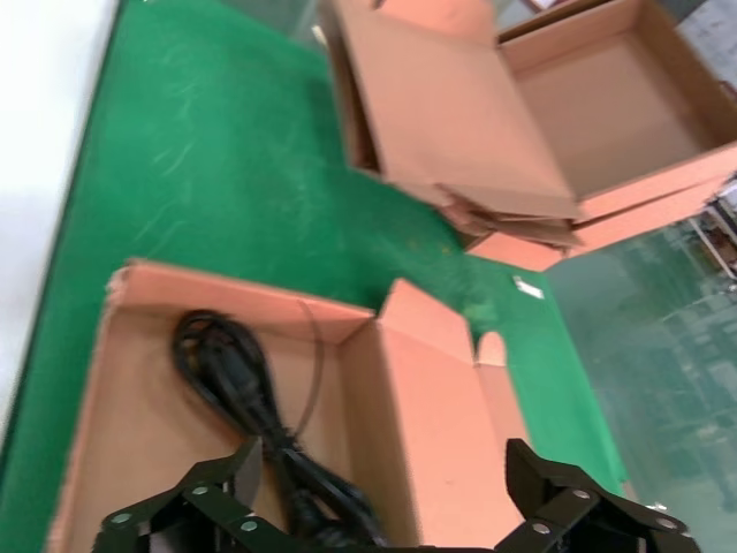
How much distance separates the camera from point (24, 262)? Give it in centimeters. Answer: 29
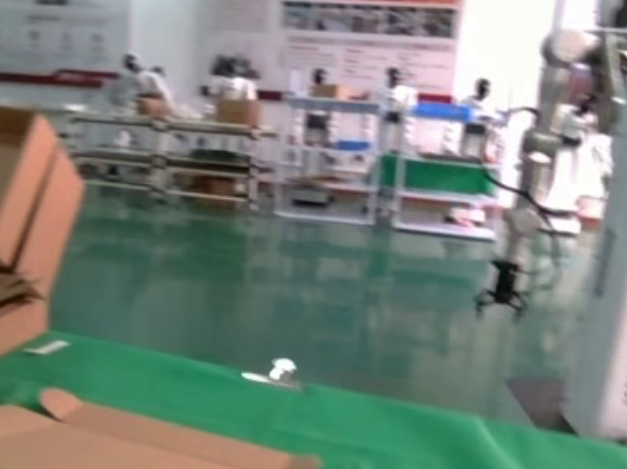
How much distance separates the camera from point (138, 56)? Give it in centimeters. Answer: 647
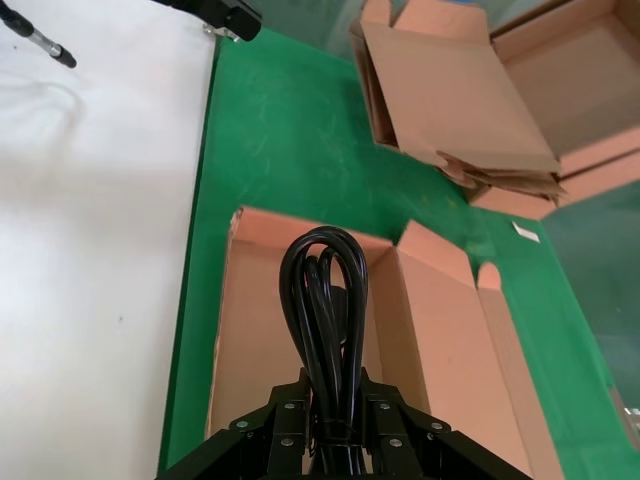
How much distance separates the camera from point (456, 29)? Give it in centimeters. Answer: 58
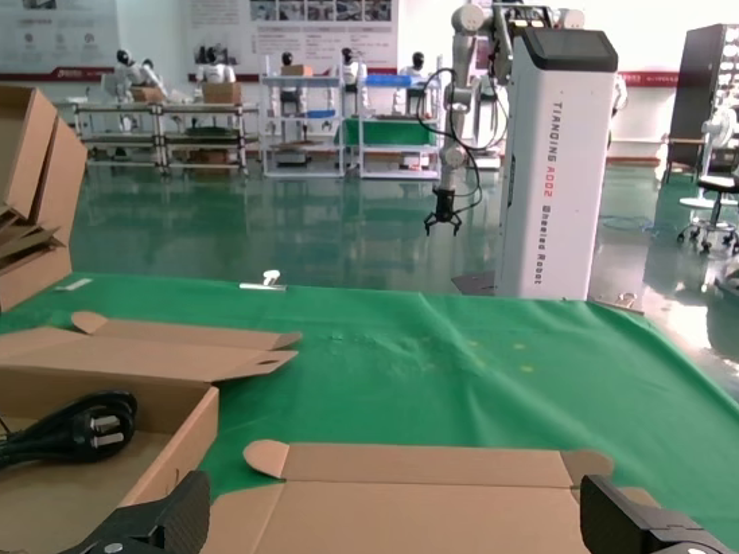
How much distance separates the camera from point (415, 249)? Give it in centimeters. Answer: 347
